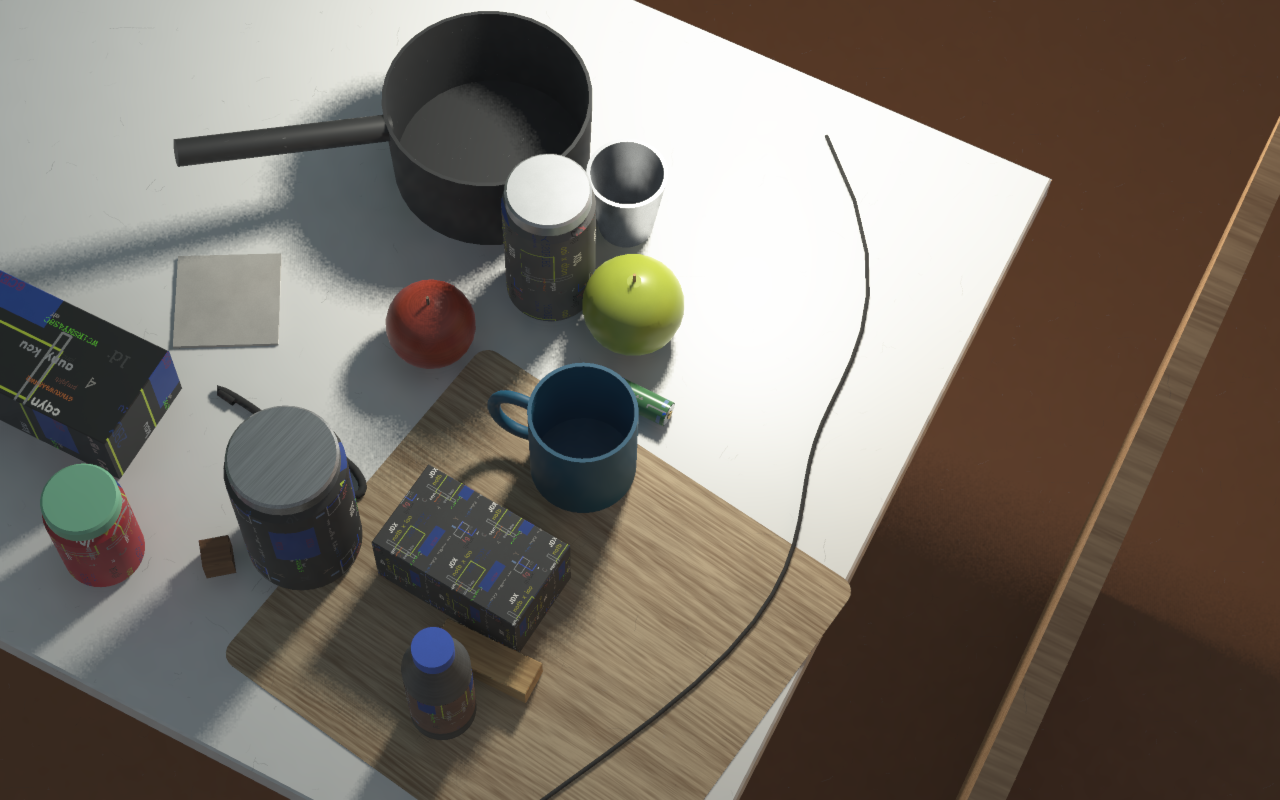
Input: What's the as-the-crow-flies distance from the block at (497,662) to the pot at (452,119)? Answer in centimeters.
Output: 50
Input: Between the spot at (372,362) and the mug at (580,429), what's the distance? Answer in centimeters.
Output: 18
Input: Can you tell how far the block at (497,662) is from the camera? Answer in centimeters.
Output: 168
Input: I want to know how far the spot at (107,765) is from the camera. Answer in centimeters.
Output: 241
